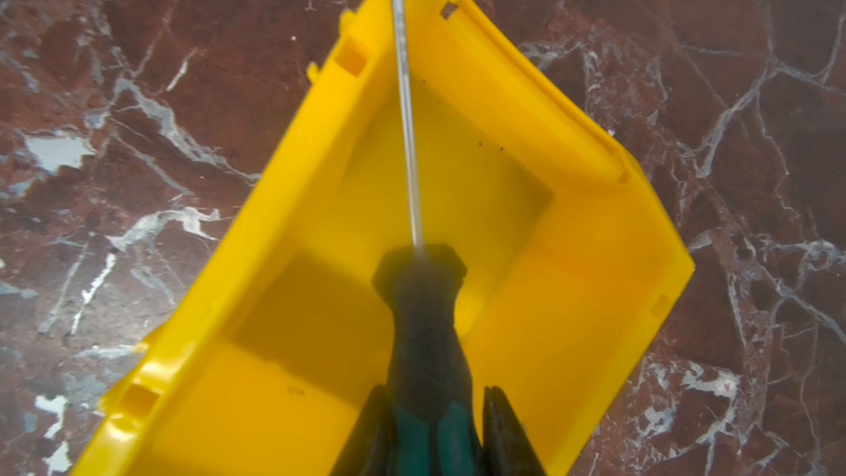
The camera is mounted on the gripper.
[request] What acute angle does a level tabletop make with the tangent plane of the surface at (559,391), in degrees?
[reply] 89 degrees
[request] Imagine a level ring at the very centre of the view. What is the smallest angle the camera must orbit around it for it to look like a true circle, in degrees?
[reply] 16 degrees
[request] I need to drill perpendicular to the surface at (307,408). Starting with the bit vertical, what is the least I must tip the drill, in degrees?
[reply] 1 degree
